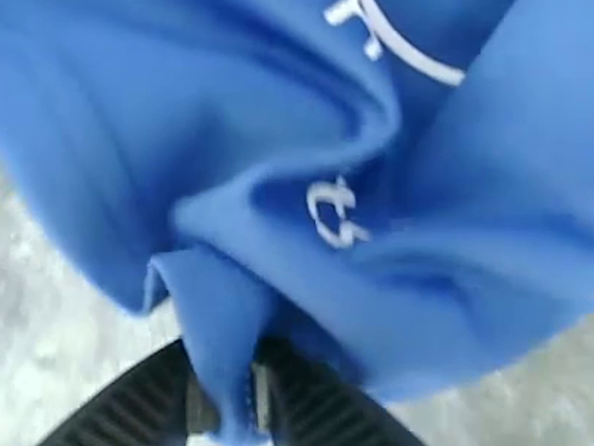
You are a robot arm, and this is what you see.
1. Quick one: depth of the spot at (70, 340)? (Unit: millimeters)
175 millimeters
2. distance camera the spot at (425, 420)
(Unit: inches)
7.1 inches
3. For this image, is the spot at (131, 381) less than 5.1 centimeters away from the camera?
no
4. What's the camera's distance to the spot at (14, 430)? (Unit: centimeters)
18.4 centimeters
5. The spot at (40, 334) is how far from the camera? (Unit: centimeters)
17.4 centimeters
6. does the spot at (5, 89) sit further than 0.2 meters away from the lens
no
